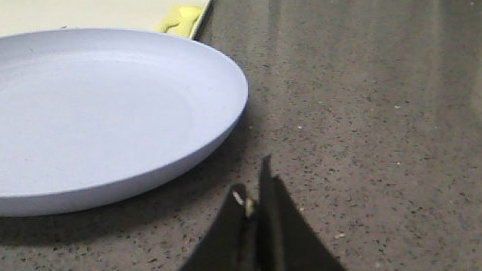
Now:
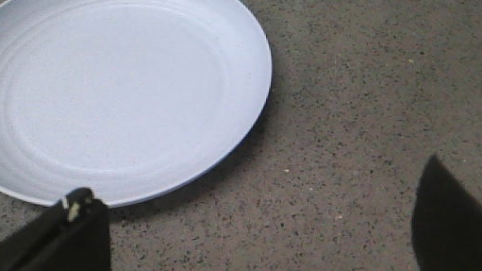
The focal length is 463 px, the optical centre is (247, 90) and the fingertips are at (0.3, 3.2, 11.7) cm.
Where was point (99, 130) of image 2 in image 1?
[42, 156]
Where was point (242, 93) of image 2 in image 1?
[215, 120]
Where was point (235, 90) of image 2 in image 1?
[207, 120]
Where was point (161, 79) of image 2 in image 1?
[124, 118]
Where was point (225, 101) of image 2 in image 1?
[196, 131]
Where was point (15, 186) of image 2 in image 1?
out of view
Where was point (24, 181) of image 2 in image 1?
out of view
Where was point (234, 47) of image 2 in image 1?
[207, 90]
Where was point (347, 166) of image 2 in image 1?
[343, 189]
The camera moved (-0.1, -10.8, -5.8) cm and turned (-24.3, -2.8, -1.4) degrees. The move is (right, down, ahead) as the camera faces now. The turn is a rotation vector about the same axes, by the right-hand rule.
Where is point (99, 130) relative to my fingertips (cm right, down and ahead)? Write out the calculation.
Match in image 1: (42, 156)
Lens distortion: small
Corrected for the turn = (42, 156) rotated by (24.3, 2.8, 1.4) degrees = (63, -49)
Disparity in y = -49 - 130 = -179 px
Pixels from centre = -49 - 90 = -139 px
Depth = (focal length * move down - pixels from centre * move ahead) / disparity = (463 * (-10.8) - (-139) * (-5.8)) / (-179) = (-5000.4 - 806.2) / (-179) = -5806.6 / (-179) = 32.4 cm
Right of the camera = (x - centre x) * depth / focal length = (99 - 247) * 32.4 / 463 = -10.4 cm
Down from the camera = (y - centre y) * depth / focal length = (130 - 90) * 32.4 / 463 = 2.8 cm
From the fingertips = (right, down, depth) - fingertips = (-10.4, 2.8, 32.4) - (0.3, 3.2, 11.7) = (-10.7, -0.4, 20.7) cm
Between the fingers? no
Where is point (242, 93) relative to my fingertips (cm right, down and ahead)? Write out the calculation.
Match in image 1: (215, 120)
Lens distortion: small
Corrected for the turn = (215, 120) rotated by (24.3, 2.8, 1.4) degrees = (238, -84)
Disparity in y = -84 - 93 = -177 px
Pixels from centre = -84 - 90 = -174 px
Depth = (focal length * move down - pixels from centre * move ahead) / disparity = (463 * (-10.8) - (-174) * (-5.8)) / (-177) = (-5000.4 - 1009.2) / (-177) = -6009.6 / (-177) = 34.0 cm
Right of the camera = (x - centre x) * depth / focal length = (242 - 247) * 34.0 / 463 = -0.4 cm
Down from the camera = (y - centre y) * depth / focal length = (93 - 90) * 34.0 / 463 = 0.2 cm
From the fingertips = (right, down, depth) - fingertips = (-0.4, 0.2, 34.0) - (0.3, 3.2, 11.7) = (-0.7, -3.0, 22.3) cm
Between the fingers? no
